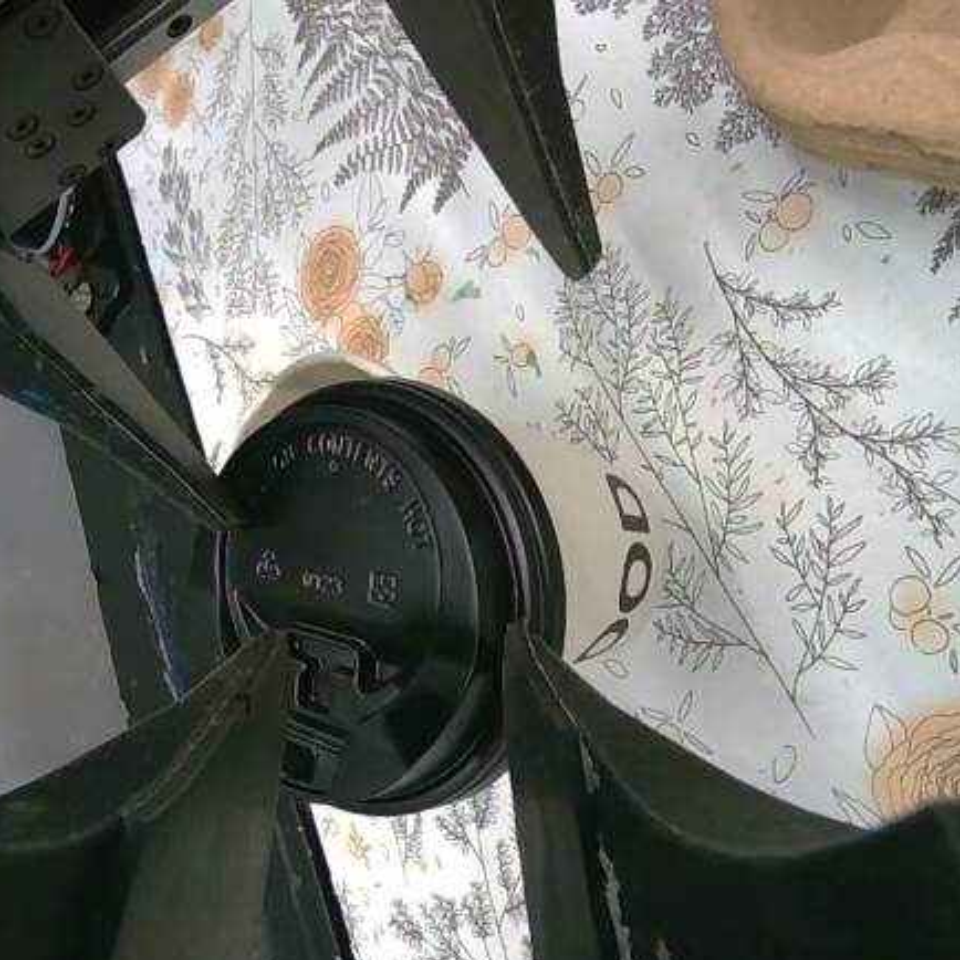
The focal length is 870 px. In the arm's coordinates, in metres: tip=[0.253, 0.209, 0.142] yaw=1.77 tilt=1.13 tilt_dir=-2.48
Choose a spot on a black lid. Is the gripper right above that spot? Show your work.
Black lid: pixel (394, 547)
Where the gripper would land: (433, 650)
Error right in the picture ~ -0.008 m
Error up in the picture ~ 0.019 m
Picture right, in the arm's axes = (cos(yaw), sin(yaw)) = (cos(1.77), sin(1.77)) = (-0.198, 0.980)
Picture up, in the arm's axes = (-sin(yaw), cos(yaw)) = (-0.980, -0.198)
Move = error right * picture right + error up * picture up = -0.008 * (-0.198, 0.980) + 0.019 * (-0.980, -0.198) = (-0.017, -0.012) m
New position = tip + move = (0.253, 0.209) + (-0.017, -0.012) = (0.236, 0.197) m
Length of the move = sqrt((-0.017)**2 + (-0.012)**2) = 0.021 m
Lined up (within 0.02 m)? 0.021 >= 0.02, so no
